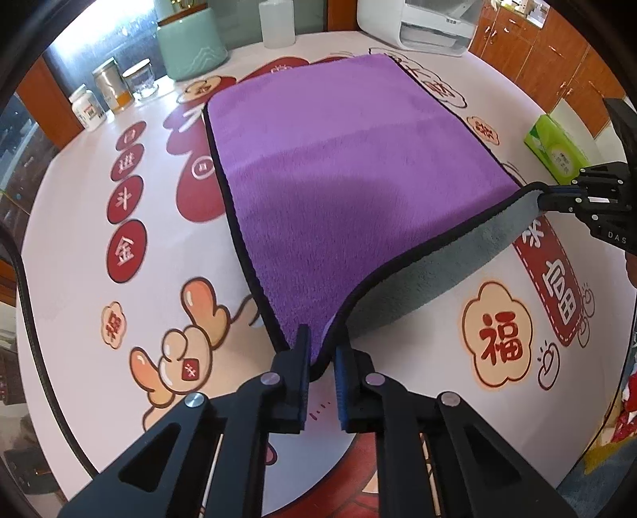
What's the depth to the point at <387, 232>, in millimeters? 172 millimeters
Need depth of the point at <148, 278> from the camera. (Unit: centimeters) 16.4 centimeters
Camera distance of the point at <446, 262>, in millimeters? 137 millimeters
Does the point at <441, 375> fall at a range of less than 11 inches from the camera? yes
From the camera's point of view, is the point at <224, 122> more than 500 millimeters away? no
